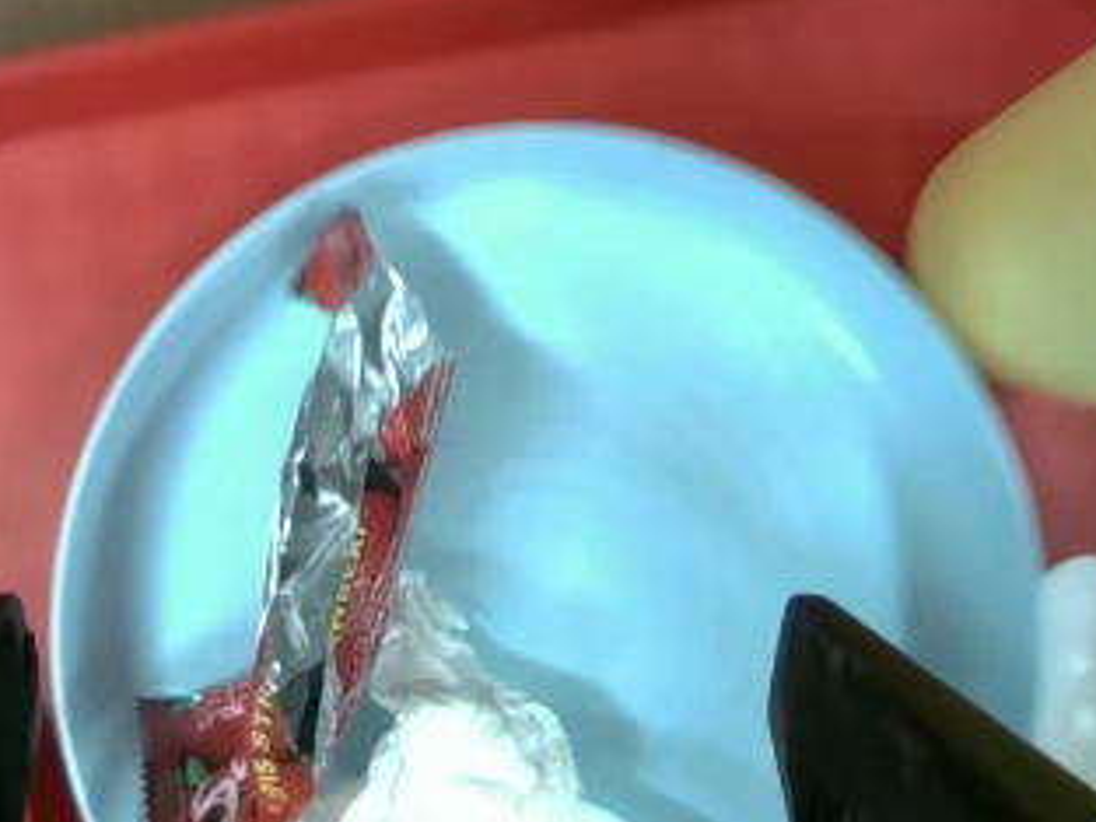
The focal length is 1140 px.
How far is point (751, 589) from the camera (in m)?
0.229
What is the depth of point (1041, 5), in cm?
24.7
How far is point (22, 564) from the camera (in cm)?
23.0
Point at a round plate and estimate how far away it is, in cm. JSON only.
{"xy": [719, 445], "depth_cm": 23.2}
